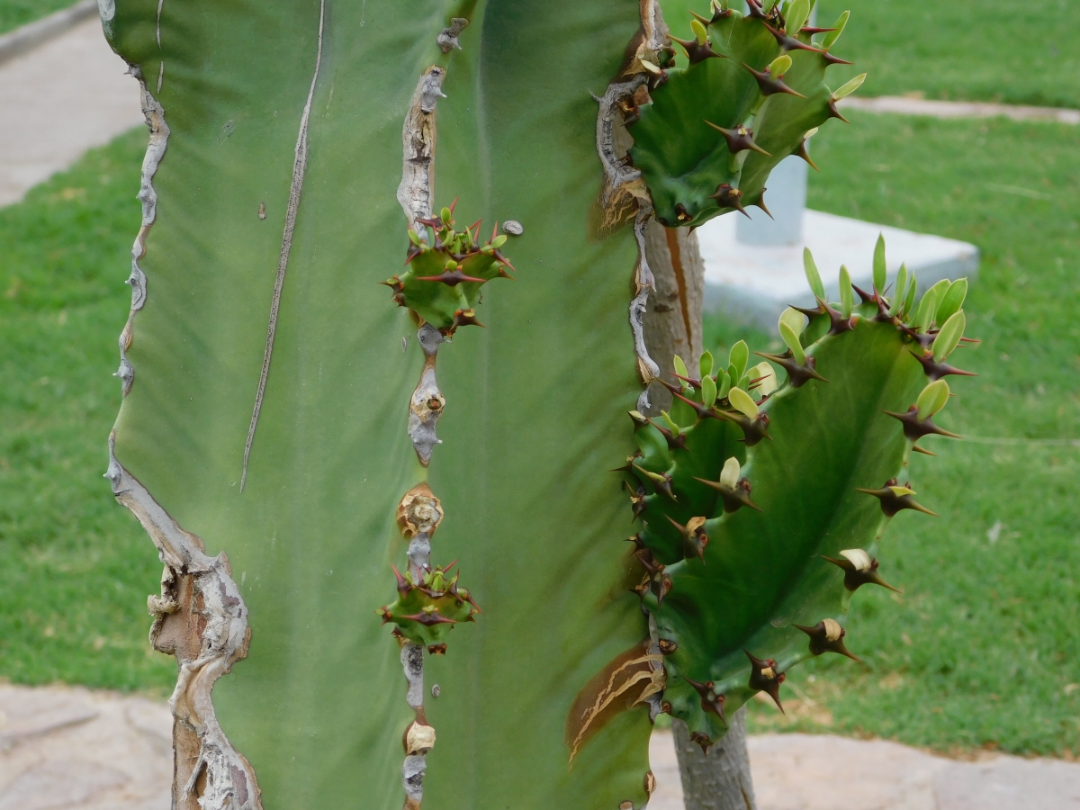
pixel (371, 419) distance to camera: 0.7 m
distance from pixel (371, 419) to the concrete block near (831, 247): 1.7 m
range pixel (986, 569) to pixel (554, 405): 1.1 m
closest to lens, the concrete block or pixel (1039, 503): pixel (1039, 503)
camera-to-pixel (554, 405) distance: 0.8 m
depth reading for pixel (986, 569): 1.8 m
